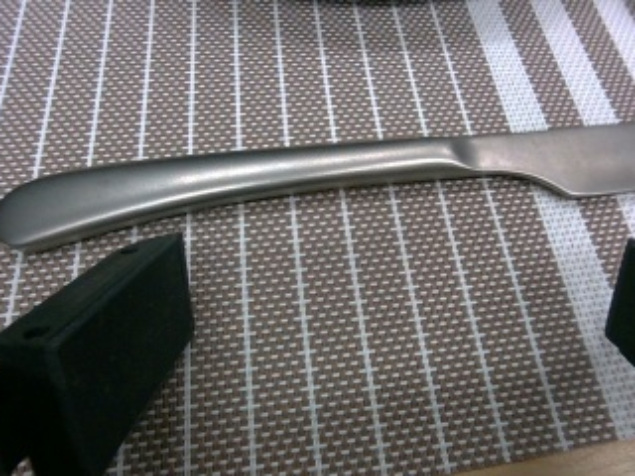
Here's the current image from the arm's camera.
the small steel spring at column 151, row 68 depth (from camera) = No small steel spring in this image
knife (x, y) = column 336, row 173
